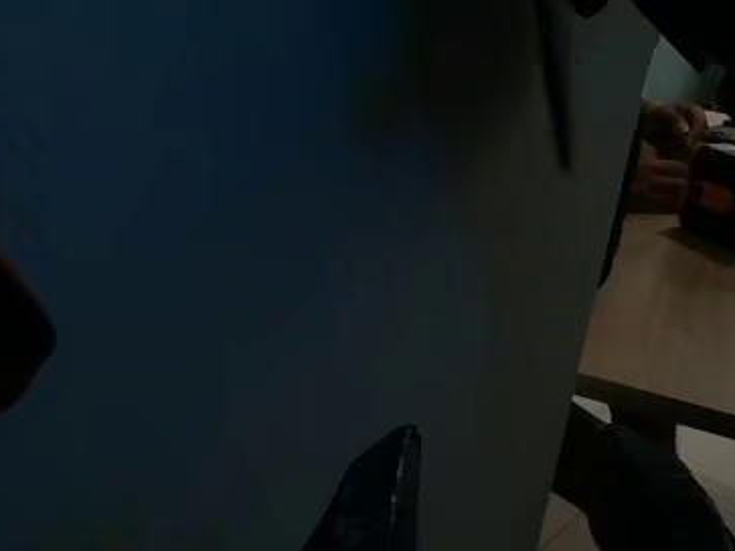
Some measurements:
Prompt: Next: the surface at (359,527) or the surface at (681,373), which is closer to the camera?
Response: the surface at (359,527)

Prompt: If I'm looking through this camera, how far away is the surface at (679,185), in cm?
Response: 79.9 centimetres

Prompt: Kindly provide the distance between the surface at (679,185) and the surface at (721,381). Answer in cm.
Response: 28.4 centimetres

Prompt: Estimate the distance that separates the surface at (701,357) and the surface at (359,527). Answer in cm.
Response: 58.6 centimetres

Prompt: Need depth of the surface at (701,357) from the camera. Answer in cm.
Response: 60.5 centimetres

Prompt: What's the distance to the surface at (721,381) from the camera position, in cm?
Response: 57.6 centimetres

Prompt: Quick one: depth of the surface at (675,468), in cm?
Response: 8.7 centimetres

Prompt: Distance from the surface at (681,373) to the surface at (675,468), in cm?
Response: 53.8 centimetres

